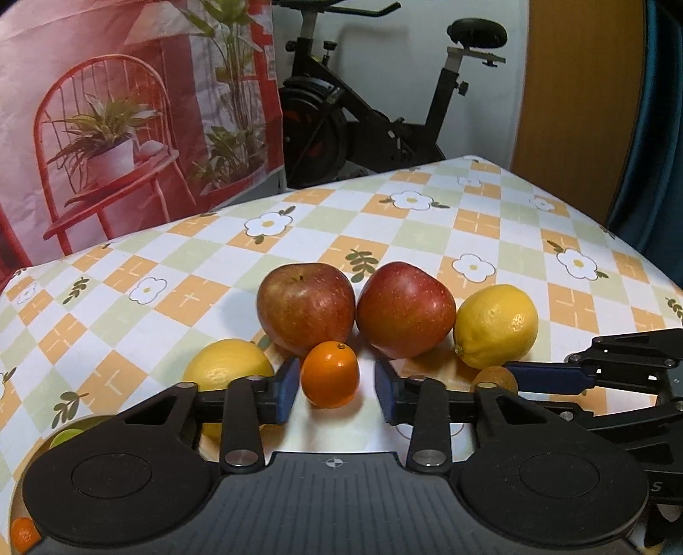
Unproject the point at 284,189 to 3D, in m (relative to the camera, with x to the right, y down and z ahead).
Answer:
(-0.221, -0.431, 1.332)

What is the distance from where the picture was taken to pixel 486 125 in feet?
3.636

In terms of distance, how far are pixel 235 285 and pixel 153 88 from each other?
748 millimetres

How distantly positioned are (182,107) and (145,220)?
34.5cm

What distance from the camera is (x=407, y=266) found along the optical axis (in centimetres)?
20.0

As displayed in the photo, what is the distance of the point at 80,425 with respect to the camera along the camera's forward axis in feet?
0.469

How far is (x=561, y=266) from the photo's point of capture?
0.915ft

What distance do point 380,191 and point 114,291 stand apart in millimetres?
352

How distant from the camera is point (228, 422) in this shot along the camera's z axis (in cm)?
7.2

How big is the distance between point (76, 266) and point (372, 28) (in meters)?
1.414

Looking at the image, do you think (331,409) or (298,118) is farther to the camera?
(298,118)

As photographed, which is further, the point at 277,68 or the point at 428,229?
the point at 277,68

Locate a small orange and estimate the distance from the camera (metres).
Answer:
[329,375], 0.171 metres

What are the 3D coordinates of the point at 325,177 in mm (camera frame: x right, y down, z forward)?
(-45, -488, 1344)

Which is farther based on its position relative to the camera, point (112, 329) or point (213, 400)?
point (112, 329)

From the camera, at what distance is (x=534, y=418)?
0.069m

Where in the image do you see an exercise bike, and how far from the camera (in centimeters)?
(367, 141), 116.1 centimeters

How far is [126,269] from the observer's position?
0.314 metres

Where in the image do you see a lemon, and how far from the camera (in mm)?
(495, 326), 174 mm

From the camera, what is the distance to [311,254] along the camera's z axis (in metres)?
0.313
